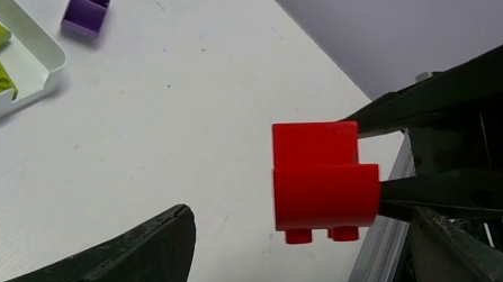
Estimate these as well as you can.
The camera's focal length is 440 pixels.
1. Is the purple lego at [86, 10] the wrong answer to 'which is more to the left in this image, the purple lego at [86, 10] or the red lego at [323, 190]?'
No.
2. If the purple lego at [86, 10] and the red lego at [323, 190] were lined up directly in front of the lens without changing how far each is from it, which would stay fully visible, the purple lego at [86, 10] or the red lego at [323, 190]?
The red lego.
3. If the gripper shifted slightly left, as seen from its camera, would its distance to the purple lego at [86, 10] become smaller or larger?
Smaller.
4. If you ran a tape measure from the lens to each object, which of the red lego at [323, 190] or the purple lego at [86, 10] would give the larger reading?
The purple lego.
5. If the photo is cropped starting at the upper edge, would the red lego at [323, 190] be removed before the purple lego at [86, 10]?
No.
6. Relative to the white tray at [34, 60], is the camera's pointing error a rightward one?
Yes.
